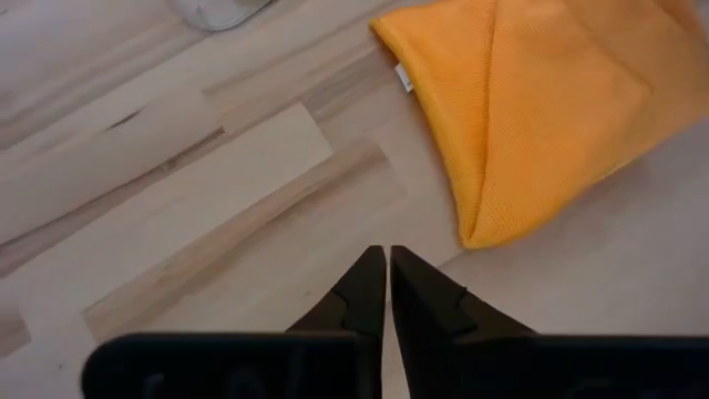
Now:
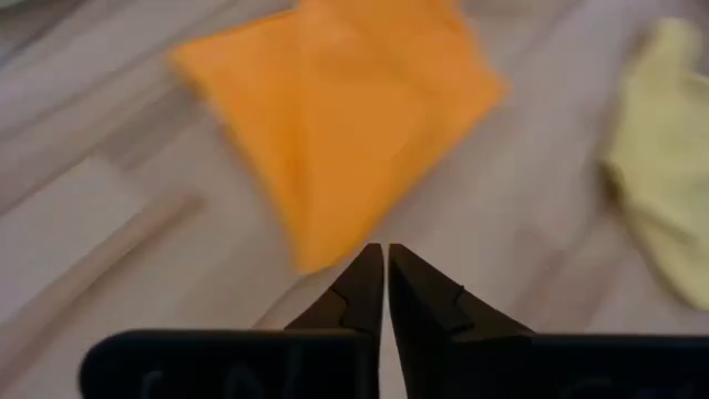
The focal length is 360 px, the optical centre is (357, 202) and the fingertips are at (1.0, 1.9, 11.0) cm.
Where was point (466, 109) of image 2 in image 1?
[682, 105]
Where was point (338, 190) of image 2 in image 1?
[519, 168]
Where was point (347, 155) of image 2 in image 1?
[534, 134]
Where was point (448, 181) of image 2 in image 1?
[641, 183]
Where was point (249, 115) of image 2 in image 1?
[440, 82]
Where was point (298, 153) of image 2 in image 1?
[483, 125]
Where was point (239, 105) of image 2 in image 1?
[431, 71]
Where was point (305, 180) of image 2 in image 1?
[484, 153]
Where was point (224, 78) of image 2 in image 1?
[418, 45]
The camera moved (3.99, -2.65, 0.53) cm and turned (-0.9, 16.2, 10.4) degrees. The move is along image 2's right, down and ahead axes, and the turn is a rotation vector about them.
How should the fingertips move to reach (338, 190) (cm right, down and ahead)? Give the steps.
Same point in image 1: (519, 168)
Lens distortion: small
With the camera's turn undone = (519, 168) rotated by (0.9, -16.2, -10.4) degrees = (400, 147)
Disparity in x = 400 - 338 = 62 px
Pixels from centre = 400 - 357 = 43 px
Depth = (focal length * move right - pixels from centre * move ahead) / disparity = (360 * 3.99 - 43 * 0.53) / 62 = (1436.4 - 22.79) / 62 = 1413.61 / 62 = 22.8 cm
Right of the camera = (x - centre x) * depth / focal length = (338 - 357) * 22.8 / 360 = -1.2 cm
Down from the camera = (y - centre y) * depth / focal length = (190 - 202) * 22.8 / 360 = -0.8 cm
Offset = (right, down, depth) - fingertips = (-1.2, -0.8, 22.8) - (1.0, 1.9, 11.0) = (-2.2, -2.7, 11.8) cm
Between the fingers? no
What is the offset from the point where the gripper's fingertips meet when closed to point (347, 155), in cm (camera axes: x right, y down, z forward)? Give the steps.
Same point in image 1: (534, 134)
Lens distortion: small
With the camera's turn undone = (534, 134) rotated by (0.9, -16.2, -10.4) degrees = (407, 115)
Disparity in x = 407 - 347 = 60 px
Pixels from centre = 407 - 357 = 50 px
Depth = (focal length * move right - pixels from centre * move ahead) / disparity = (360 * 3.99 - 50 * 0.53) / 60 = (1436.4 - 26.5) / 60 = 1409.9 / 60 = 23.5 cm
Right of the camera = (x - centre x) * depth / focal length = (347 - 357) * 23.5 / 360 = -0.7 cm
Down from the camera = (y - centre y) * depth / focal length = (155 - 202) * 23.5 / 360 = -3.1 cm
Offset = (right, down, depth) - fingertips = (-0.7, -3.1, 23.5) - (1.0, 1.9, 11.0) = (-1.7, -5.0, 12.5) cm
Between the fingers? no
